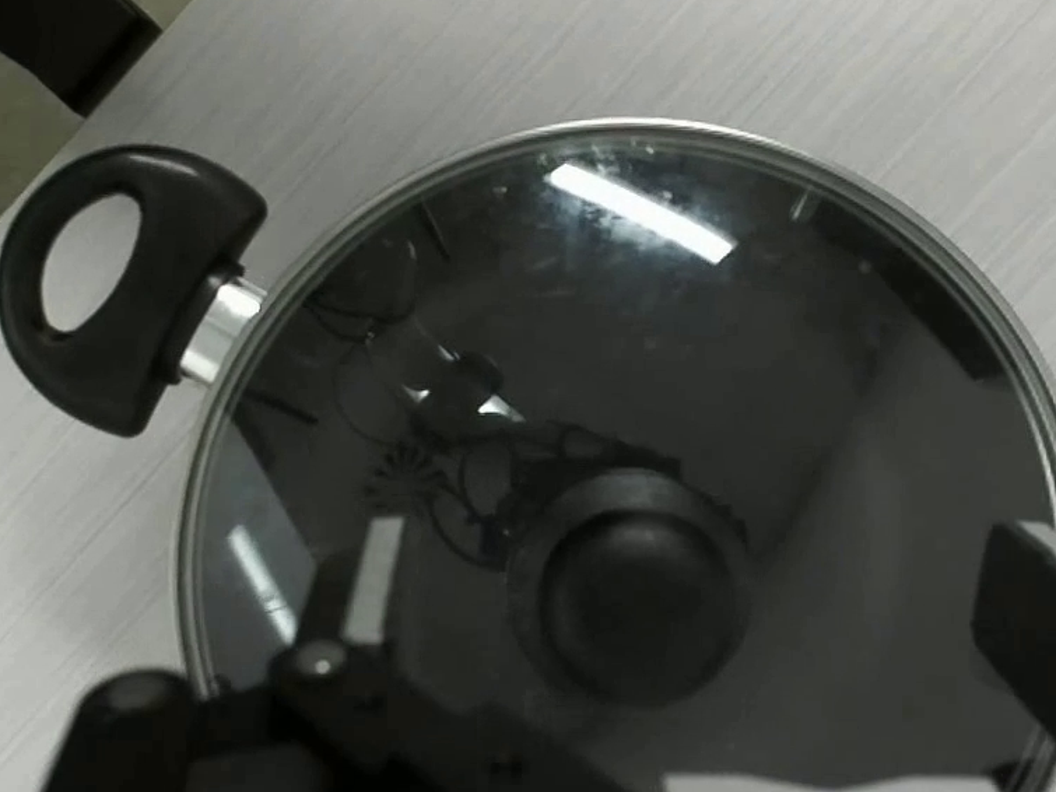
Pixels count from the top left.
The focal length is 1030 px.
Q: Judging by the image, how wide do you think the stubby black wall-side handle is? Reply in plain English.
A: A gripper closing on the stubby black wall-side handle needs an opening of about 0.056 metres.
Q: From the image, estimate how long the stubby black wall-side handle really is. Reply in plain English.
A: The maximum extent of the stubby black wall-side handle is roughly 0.079 metres.
